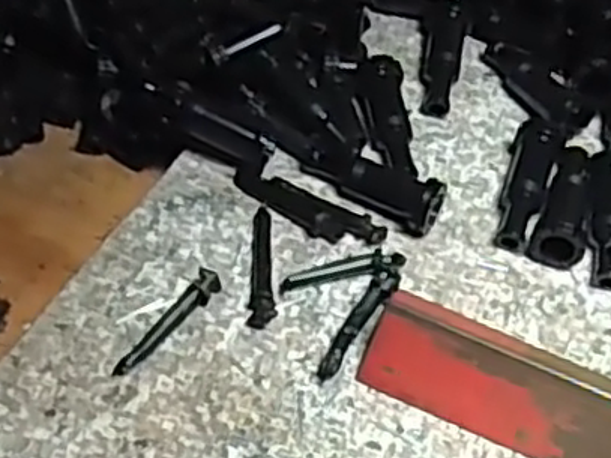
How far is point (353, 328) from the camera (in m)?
0.41
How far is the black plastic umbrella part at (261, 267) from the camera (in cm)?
42.1
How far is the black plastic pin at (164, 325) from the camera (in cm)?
39.9
